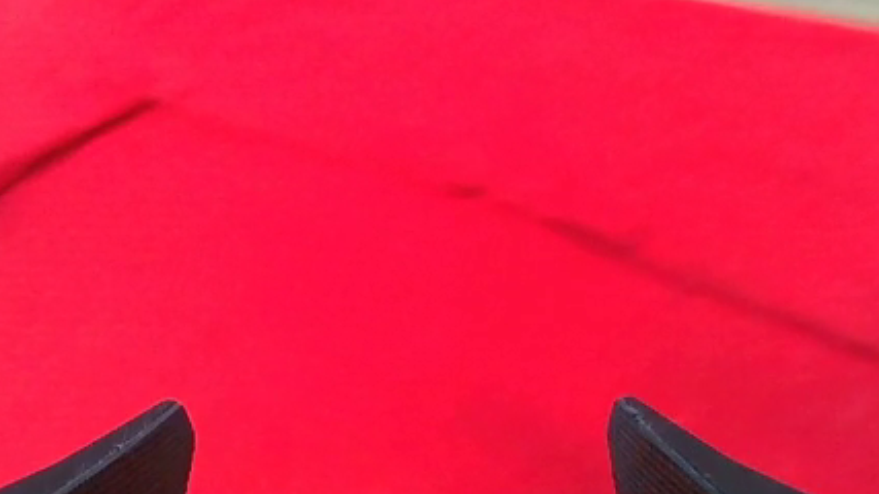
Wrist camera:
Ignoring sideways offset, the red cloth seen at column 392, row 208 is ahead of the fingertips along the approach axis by 16.5 cm.
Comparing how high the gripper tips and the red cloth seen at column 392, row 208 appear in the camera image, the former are lower.
